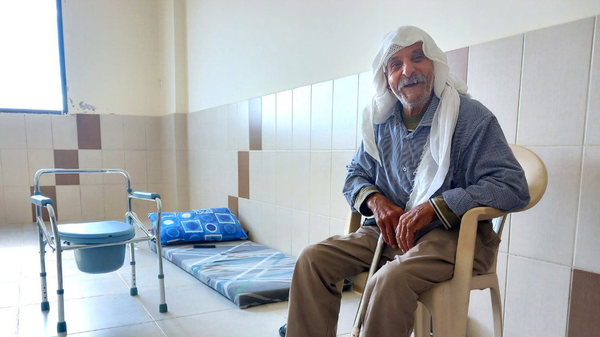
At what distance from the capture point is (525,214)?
152 centimetres

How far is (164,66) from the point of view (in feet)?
15.1

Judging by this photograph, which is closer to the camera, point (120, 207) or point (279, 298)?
point (279, 298)

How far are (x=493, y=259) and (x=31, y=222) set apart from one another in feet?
14.8

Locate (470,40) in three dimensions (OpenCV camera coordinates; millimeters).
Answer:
(693, -522, 1665)

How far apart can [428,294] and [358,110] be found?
4.06 feet

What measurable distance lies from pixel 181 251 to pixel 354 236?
187 centimetres

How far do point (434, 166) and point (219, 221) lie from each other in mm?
2251

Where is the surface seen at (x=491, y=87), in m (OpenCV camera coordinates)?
(0.75, -0.32, 1.60)

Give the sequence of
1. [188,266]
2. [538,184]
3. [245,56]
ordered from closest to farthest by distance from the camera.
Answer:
[538,184], [188,266], [245,56]

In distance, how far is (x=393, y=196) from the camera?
4.87ft

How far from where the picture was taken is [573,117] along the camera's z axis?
1.36 meters

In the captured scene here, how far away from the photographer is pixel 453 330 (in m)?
1.09

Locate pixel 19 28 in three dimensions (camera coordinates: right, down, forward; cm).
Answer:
(-287, -143, 419)

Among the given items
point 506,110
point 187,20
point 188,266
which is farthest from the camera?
point 187,20

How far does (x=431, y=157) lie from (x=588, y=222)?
550 mm

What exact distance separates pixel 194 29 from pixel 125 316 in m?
3.03

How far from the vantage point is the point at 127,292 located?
7.30 feet

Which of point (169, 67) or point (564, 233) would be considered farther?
point (169, 67)

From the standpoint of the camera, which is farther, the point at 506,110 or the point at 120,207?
the point at 120,207

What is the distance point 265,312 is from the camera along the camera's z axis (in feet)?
6.47

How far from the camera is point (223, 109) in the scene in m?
3.61

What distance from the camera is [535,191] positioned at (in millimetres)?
1213
